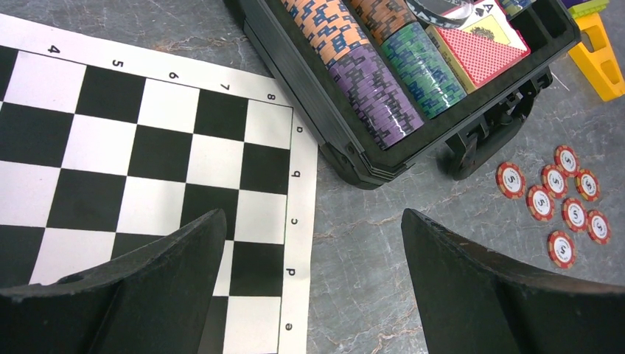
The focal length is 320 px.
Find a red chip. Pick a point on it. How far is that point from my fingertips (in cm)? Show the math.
Where the fingertips would meet: pixel (313, 218), depth ~ 14.9 cm
Red chip: pixel (552, 175), depth ~ 36.2 cm
Ahead = object depth - fingertip depth = 36.2 - 14.9 = 21.3 cm
Right of the fingertips ~ 27.2 cm
Down from the fingertips ~ -2.2 cm
Straight-line distance = sqrt(ahead**2 + right**2 + down**2) = sqrt(21.3**2 + 27.2**2 + (-2.2)**2) = 34.6 cm
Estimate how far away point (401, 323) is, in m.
0.256
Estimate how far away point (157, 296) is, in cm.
8.4
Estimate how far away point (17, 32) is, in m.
0.206
